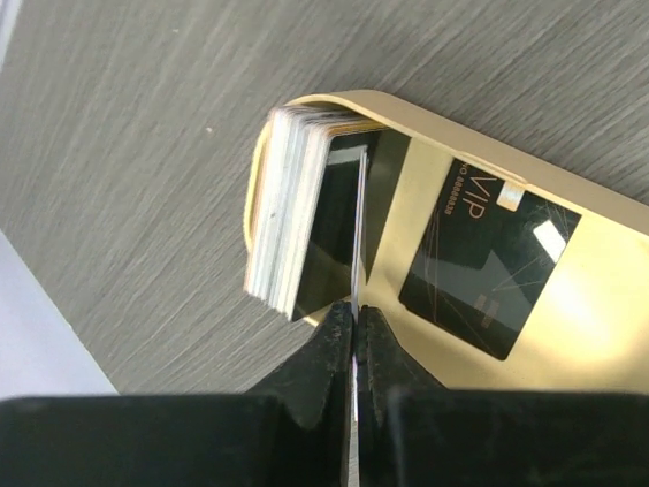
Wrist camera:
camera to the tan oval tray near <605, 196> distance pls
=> About 6.6 inches.
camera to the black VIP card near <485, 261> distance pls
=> About 8.4 inches.
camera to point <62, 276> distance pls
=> About 17.0 inches.
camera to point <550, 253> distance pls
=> About 7.7 inches.
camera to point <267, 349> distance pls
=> About 12.7 inches.
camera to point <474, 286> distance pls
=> About 8.7 inches.
